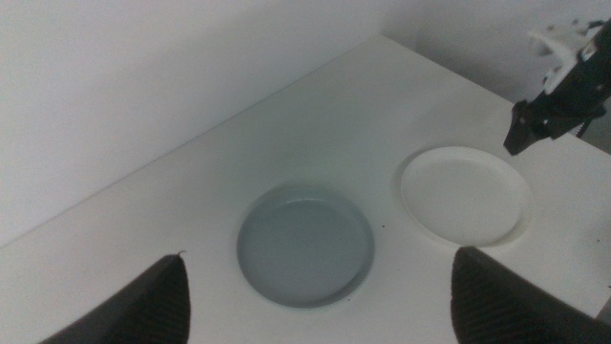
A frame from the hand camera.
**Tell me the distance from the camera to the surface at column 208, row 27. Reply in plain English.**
The z-distance from the camera to the surface at column 208, row 27 is 64.1 cm.

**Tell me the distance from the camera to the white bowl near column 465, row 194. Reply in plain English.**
The z-distance from the camera to the white bowl near column 465, row 194 is 63.7 cm.

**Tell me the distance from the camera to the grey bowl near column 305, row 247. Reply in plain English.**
The z-distance from the camera to the grey bowl near column 305, row 247 is 59.3 cm.

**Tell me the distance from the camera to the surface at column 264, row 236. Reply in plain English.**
The z-distance from the camera to the surface at column 264, row 236 is 60.7 cm.

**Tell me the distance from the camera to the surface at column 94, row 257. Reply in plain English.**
The z-distance from the camera to the surface at column 94, row 257 is 60.2 cm.

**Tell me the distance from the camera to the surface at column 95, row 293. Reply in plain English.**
The z-distance from the camera to the surface at column 95, row 293 is 56.7 cm.

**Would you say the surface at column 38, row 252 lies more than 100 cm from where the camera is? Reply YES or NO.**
NO

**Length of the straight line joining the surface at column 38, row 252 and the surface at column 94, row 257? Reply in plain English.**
The distance separating the surface at column 38, row 252 and the surface at column 94, row 257 is roughly 8.4 cm.

